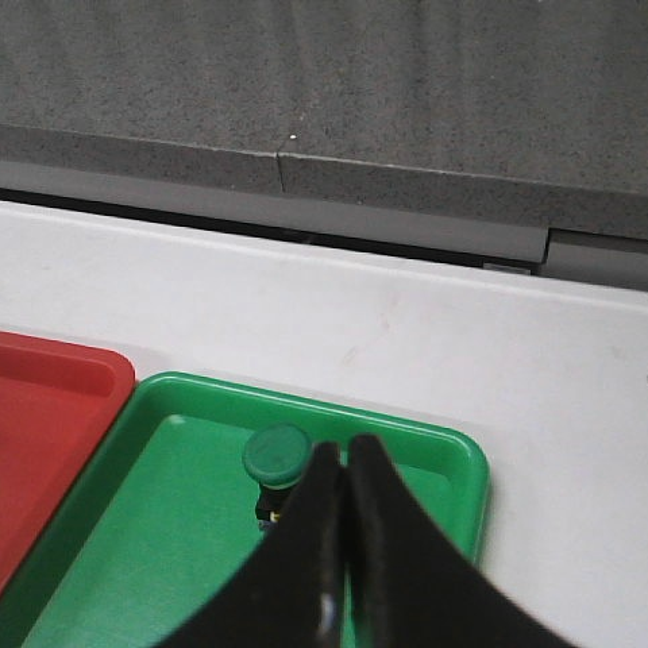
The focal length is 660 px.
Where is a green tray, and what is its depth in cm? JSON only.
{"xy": [153, 527], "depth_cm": 42.0}
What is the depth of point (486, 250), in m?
0.575
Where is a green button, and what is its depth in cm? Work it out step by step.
Pixel: (277, 452)
Opposite edges: (261, 483), (290, 424)
Apparent size = √((290 - 261)² + (483 - 424)²) = 66 px
Physical size ≈ 3.6 cm
Distance from the camera = focal length × physical size / apparent size = 660 × 3.6 / 66 = 36.0 cm
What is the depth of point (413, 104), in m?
0.595
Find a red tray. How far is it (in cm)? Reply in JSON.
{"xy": [39, 398], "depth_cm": 50.4}
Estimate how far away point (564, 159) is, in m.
0.514
